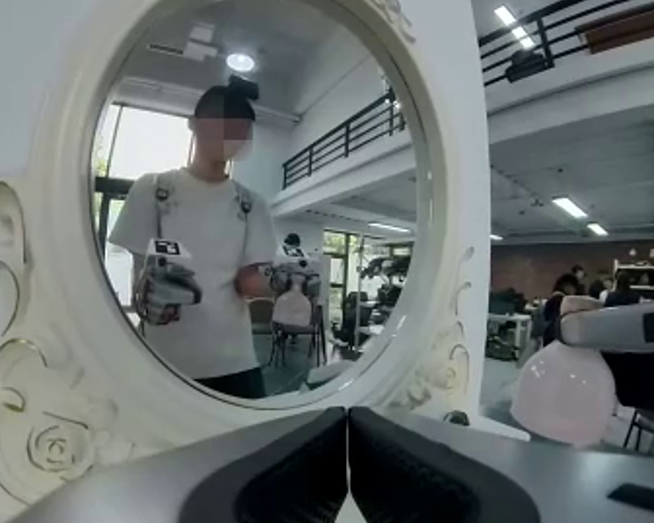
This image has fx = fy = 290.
**Please tell me the depth of the spot at pixel [300, 453] as seen from the camera.**
about 7.4 centimetres

**As seen in the photo, which lies farther from the camera: the pink container at pixel [567, 391] or the spot at pixel [433, 259]?**
the spot at pixel [433, 259]

**depth of the spot at pixel [573, 131]**
about 187.2 centimetres

